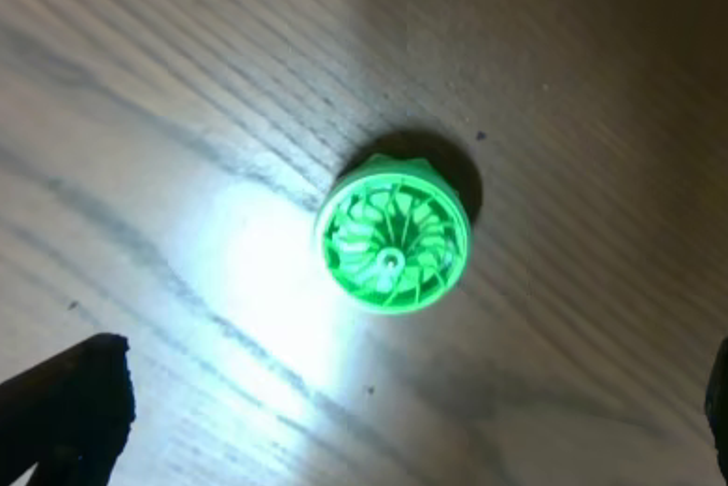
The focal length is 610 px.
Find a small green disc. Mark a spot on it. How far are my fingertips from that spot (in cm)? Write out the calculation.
Where the fingertips would meet: at (404, 369), depth ≈ 9.5 cm
Small green disc: at (392, 221), depth ≈ 19.8 cm
Ahead = object depth - fingertip depth = 19.8 - 9.5 = 10.3 cm
Right of the fingertips ≈ -0.5 cm
Down from the fingertips ≈ -1.2 cm
Straight-line distance = √(ahead² + right² + down²) = √(10.3² + (-0.5)² + (-1.2)²) = 10.4 cm
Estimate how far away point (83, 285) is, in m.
0.228
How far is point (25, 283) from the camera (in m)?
0.228
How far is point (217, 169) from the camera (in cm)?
21.7
